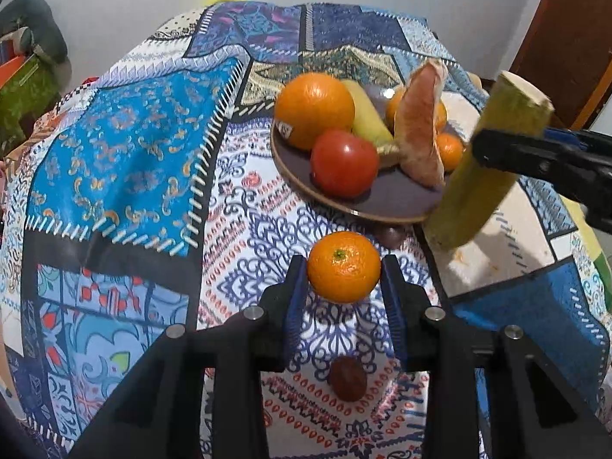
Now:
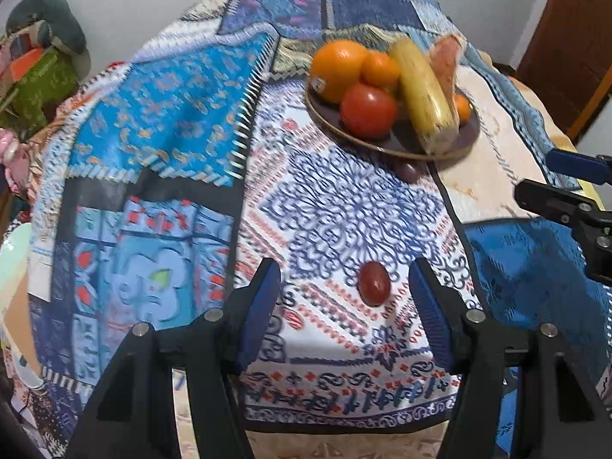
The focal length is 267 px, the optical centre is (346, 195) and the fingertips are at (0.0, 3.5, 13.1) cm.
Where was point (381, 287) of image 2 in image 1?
[355, 387]
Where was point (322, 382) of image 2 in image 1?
out of view
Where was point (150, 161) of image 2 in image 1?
[99, 225]
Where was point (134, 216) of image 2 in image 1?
[86, 292]
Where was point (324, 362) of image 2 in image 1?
out of view
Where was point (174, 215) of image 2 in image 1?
[127, 293]
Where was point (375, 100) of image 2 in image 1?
[350, 151]
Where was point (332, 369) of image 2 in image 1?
out of view
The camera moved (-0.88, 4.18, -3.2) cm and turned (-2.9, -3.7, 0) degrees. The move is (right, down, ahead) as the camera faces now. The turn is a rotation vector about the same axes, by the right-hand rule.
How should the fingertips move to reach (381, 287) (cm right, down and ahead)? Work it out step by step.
In image 1: (355, 387)
Lens distortion: too large to triangulate
Depth by eye ≈ 15.2 cm
Right of the camera ≈ 2.1 cm
Down from the camera ≈ 5.6 cm
From the fingertips = (right, down, depth) − fingertips = (2.1, 5.6, 15.2) − (0.0, 3.5, 13.1) = (2.1, 2.1, 2.1) cm
Between the fingers? no
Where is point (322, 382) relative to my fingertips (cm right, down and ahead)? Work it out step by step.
In image 1: out of view, so can't triangulate
Depth by eye ≈ 11.4 cm
Right of the camera ≈ -1.2 cm
Down from the camera ≈ 9.8 cm
From the fingertips = (right, down, depth) − fingertips = (-1.2, 9.8, 11.4) − (0.0, 3.5, 13.1) = (-1.2, 6.3, -1.7) cm
Between the fingers? no
